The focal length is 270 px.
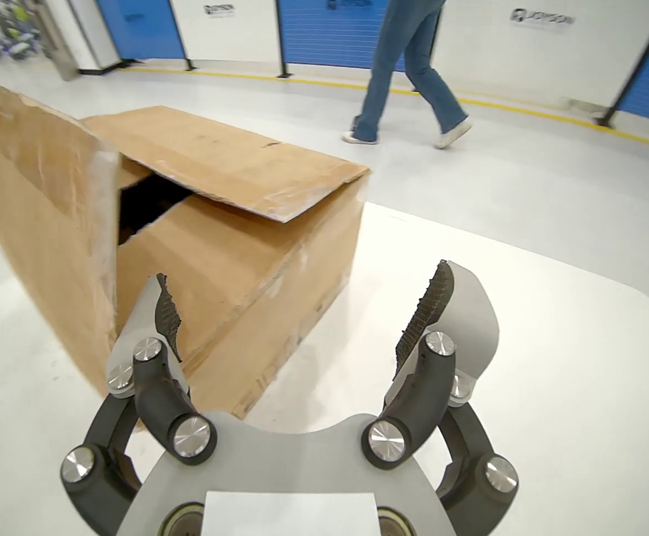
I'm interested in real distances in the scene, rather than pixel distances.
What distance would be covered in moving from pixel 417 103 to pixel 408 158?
909mm

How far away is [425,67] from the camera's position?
1.500 meters

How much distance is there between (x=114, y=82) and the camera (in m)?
2.858

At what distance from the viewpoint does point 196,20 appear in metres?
2.619

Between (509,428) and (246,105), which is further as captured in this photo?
(246,105)

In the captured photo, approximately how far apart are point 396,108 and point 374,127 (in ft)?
2.108

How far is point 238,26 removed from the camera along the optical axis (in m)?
2.541

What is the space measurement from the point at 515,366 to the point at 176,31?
169.65 inches

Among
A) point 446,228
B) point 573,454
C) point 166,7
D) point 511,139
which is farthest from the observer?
point 166,7

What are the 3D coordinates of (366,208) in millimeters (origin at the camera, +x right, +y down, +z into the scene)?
(63, -96, 439)

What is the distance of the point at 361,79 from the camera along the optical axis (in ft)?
8.337

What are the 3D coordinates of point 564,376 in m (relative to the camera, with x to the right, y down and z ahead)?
(0.252, 0.114, 0.284)

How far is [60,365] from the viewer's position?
285 mm

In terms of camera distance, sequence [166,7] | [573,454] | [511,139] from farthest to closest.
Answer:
1. [166,7]
2. [511,139]
3. [573,454]

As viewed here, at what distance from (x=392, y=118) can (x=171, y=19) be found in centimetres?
294.6

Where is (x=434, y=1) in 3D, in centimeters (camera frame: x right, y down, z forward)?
(55.0, -130.4, 121.5)

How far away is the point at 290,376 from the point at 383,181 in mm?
1419

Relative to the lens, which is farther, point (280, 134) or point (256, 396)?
point (280, 134)

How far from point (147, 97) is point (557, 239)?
3564mm

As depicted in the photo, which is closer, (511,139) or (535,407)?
(535,407)

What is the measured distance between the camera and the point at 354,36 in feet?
7.481

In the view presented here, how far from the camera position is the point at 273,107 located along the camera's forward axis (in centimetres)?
217.7

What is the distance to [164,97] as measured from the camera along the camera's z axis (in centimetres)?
243.3
